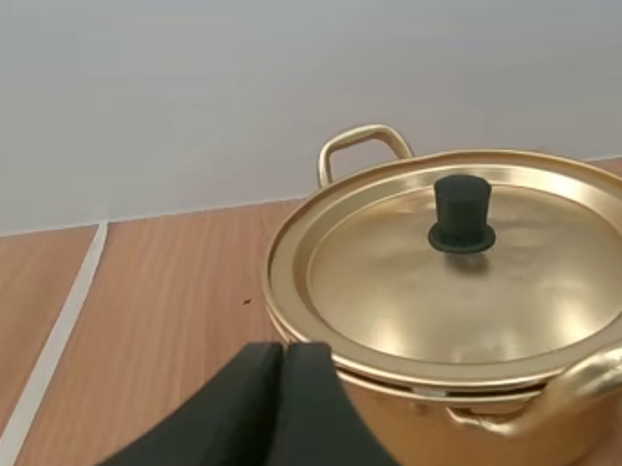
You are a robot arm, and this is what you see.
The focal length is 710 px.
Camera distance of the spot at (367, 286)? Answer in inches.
11.0 inches

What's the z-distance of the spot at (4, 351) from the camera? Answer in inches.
15.8 inches

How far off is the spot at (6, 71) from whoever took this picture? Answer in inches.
18.0 inches

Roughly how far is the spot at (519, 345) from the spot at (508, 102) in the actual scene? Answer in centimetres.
27.4 centimetres

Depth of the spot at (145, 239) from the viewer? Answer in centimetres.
48.8 centimetres

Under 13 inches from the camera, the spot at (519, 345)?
Yes

